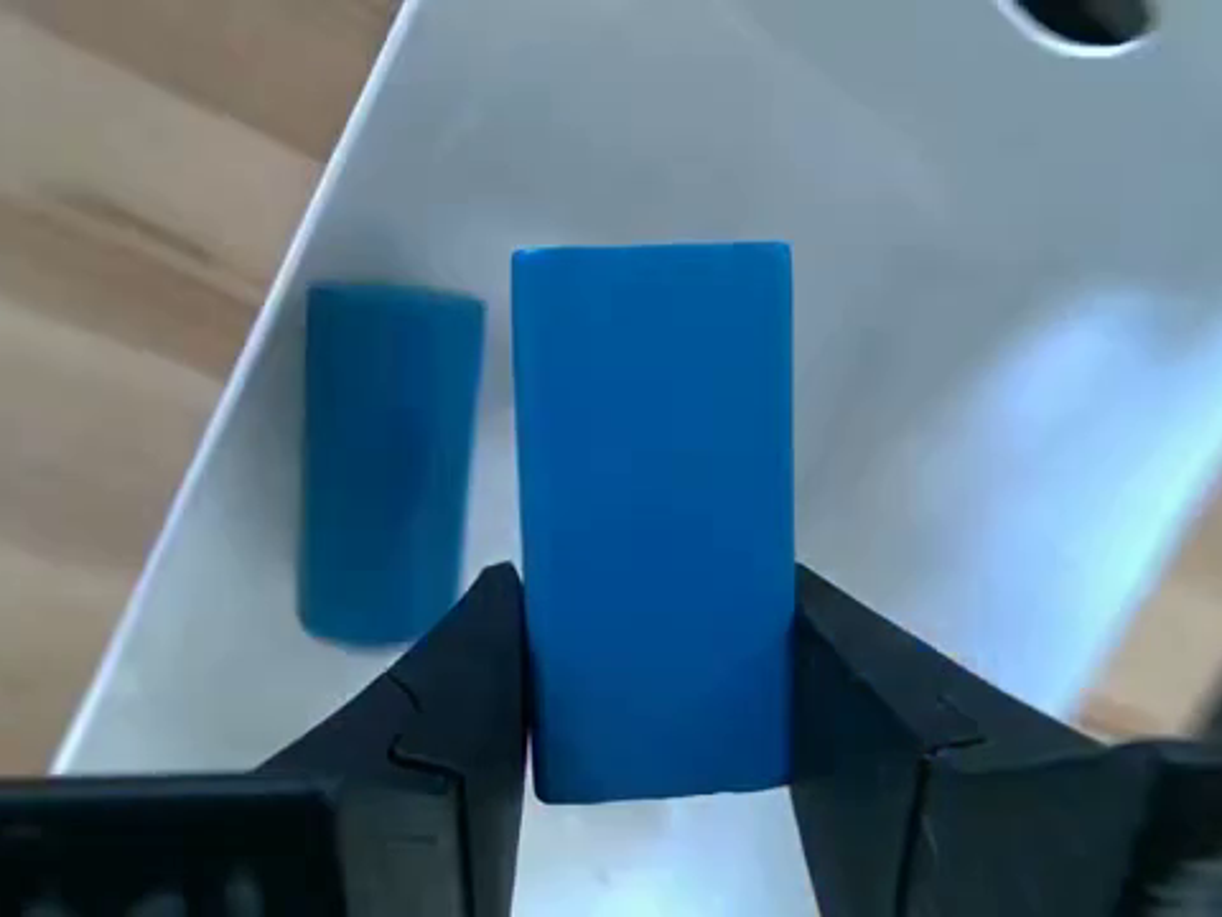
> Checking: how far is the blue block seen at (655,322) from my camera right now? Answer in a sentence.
The camera is separated from the blue block seen at (655,322) by 8.3 centimetres.
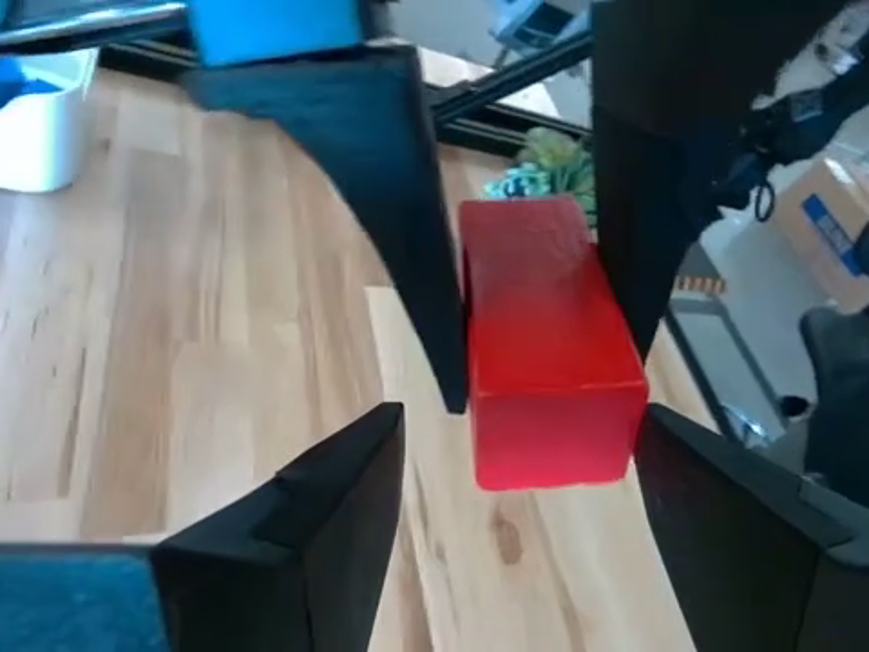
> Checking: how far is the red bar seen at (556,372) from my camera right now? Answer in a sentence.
The camera is separated from the red bar seen at (556,372) by 10.0 centimetres.
